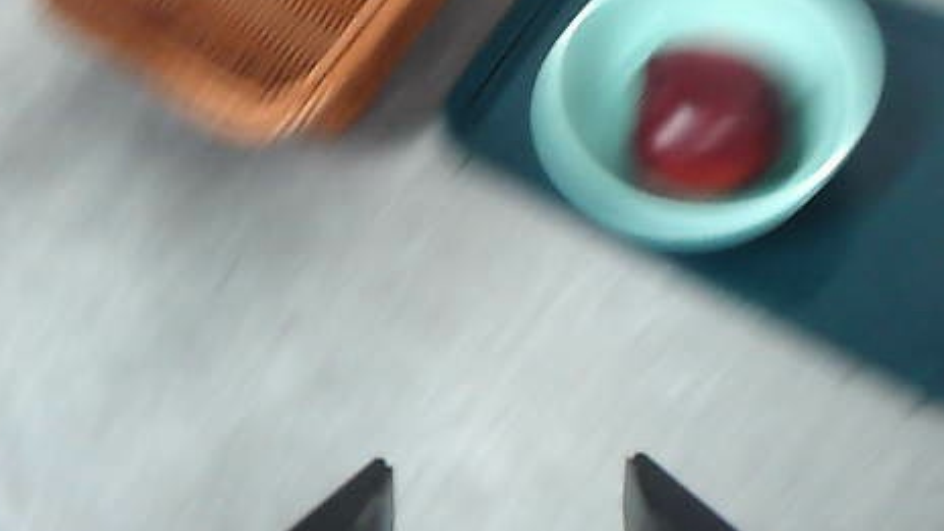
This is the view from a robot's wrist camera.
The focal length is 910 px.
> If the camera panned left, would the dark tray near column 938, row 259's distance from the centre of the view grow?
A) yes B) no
A) yes
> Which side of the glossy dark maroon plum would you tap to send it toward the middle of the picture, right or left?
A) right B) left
A) right
